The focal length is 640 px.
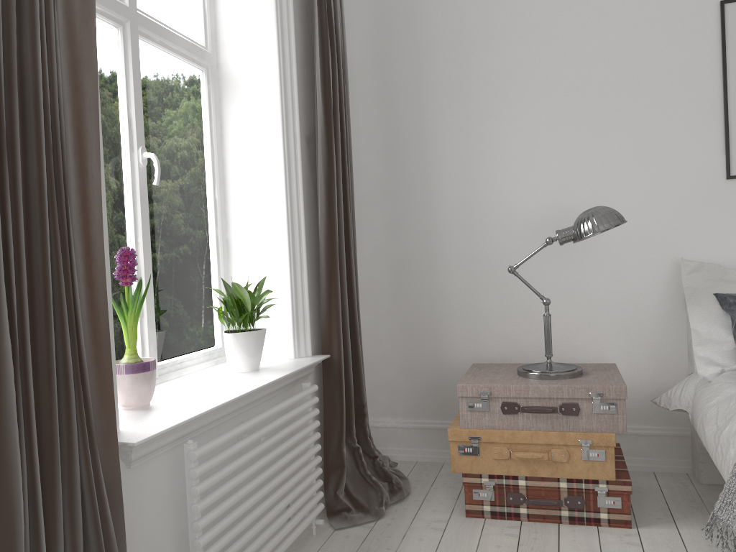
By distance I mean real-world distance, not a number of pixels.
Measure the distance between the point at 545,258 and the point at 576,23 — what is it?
115 cm

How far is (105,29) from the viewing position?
2.11m

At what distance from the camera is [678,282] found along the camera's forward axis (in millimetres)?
3002

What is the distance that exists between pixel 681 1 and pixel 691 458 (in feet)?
7.00

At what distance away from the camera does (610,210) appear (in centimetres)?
256

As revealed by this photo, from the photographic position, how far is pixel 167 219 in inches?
94.7

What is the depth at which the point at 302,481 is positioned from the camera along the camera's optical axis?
2396mm

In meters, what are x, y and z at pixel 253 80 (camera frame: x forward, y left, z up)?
(2.69, 0.48, 0.83)

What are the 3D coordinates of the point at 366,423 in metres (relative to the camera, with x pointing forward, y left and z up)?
(2.94, 0.01, -0.68)

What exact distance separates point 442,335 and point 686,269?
1.19 meters

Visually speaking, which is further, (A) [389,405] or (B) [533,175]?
(A) [389,405]

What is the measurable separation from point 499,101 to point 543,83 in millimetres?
225

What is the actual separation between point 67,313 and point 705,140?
9.24 ft

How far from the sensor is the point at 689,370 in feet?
9.70

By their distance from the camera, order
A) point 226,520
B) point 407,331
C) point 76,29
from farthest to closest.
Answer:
point 407,331, point 226,520, point 76,29

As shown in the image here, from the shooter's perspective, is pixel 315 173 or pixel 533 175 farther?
pixel 533 175

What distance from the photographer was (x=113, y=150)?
213 cm

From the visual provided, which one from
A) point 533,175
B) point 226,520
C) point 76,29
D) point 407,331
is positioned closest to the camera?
point 76,29

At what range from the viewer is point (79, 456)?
1.33 m

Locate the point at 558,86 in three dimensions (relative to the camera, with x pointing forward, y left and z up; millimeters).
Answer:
(3125, -932, 929)

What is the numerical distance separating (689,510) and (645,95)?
185 centimetres

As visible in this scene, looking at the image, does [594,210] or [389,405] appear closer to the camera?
[594,210]

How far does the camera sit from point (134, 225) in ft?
7.17
